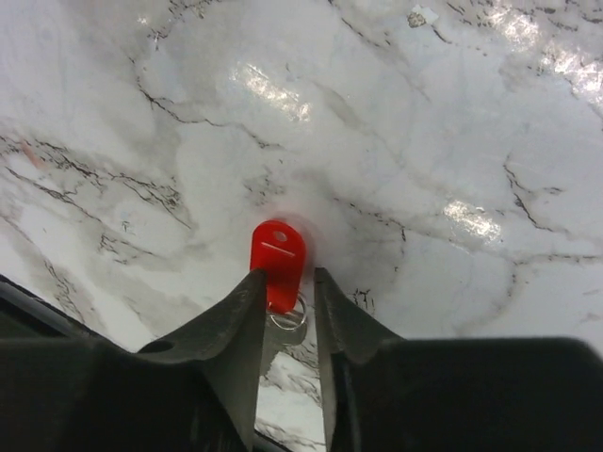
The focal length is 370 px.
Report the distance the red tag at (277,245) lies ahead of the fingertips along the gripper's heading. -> Looks like 0.3 in.
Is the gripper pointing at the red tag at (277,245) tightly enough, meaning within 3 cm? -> Yes.
